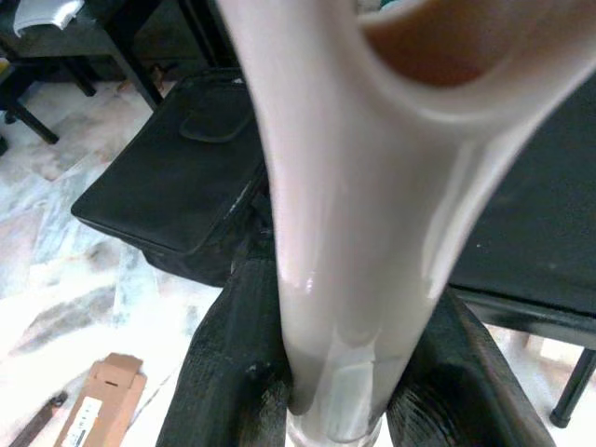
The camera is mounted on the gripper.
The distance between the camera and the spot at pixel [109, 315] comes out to 0.947 meters.
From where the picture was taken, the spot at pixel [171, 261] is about 0.881 meters away.
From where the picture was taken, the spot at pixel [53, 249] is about 1.123 meters away.
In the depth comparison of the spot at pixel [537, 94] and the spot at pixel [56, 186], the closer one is the spot at pixel [537, 94].
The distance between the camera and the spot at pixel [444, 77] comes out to 0.050 meters.
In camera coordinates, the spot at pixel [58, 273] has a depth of 1.065 meters.
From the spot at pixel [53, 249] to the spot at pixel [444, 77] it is 1.316 meters.
